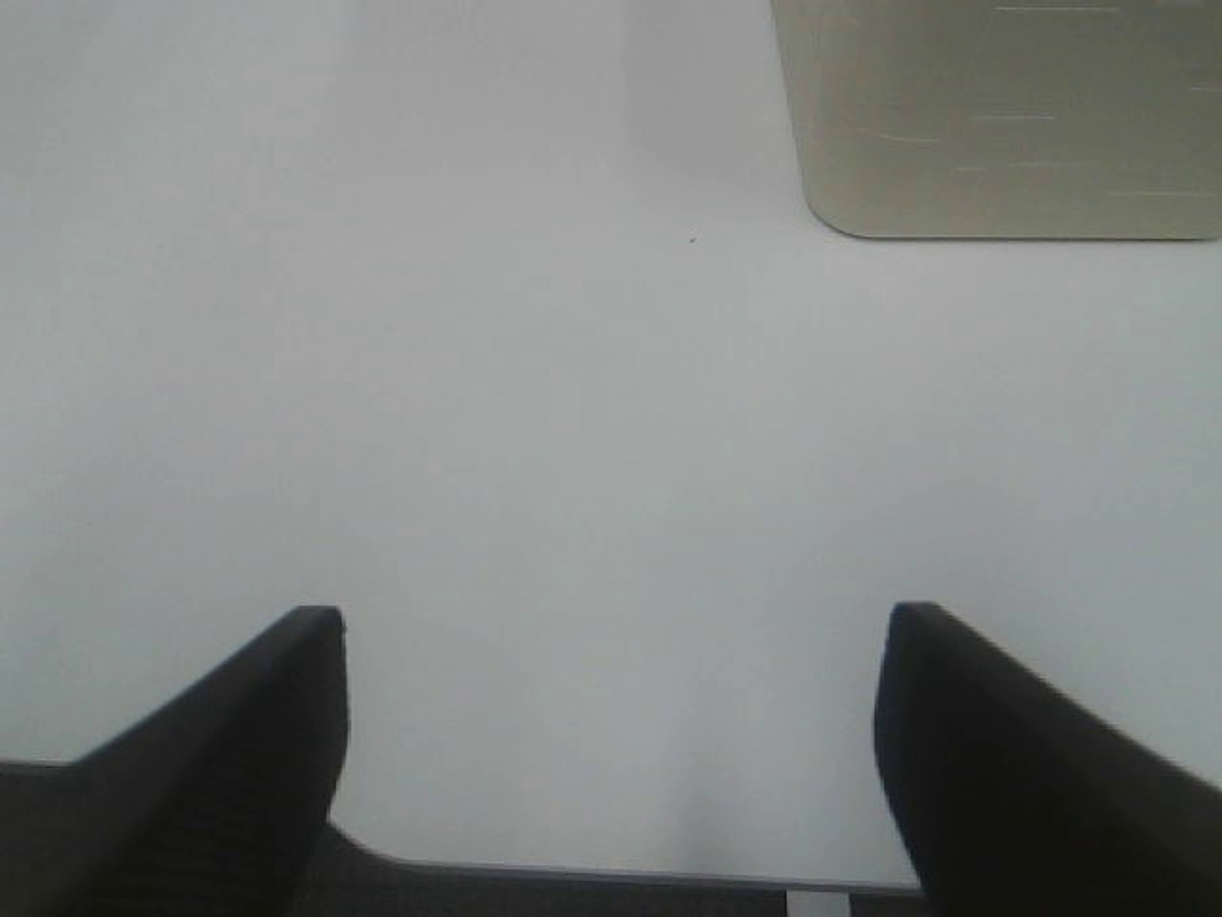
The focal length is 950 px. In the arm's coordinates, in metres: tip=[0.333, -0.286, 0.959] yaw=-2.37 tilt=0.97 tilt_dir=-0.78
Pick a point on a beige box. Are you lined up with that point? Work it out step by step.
Beige box: pixel (1054, 119)
Where the gripper would land, going straight down: (611, 916)
Gap right in the picture ≈ 0.179 m
Gap up in the picture ≈ 0.276 m
Picture right, in the arm's axes = (cos(yaw), sin(yaw)) = (cos(-2.37), sin(-2.37)) = (-0.717, -0.697)
Picture up, in the arm's axes = (-sin(yaw), cos(yaw)) = (0.697, -0.717)
Move = gap right × picture right + gap up × picture up = 0.179 × (-0.717, -0.697) + 0.276 × (0.697, -0.717) = (0.064, -0.323) m
Target = tip + move = (0.333, -0.286) + (0.064, -0.323) = (0.397, -0.609) m
Distance to move = √(0.064² + (-0.323)²) = 0.329 m
Lined up (within 0.02 m)? 0.329 ≥ 0.02, so no
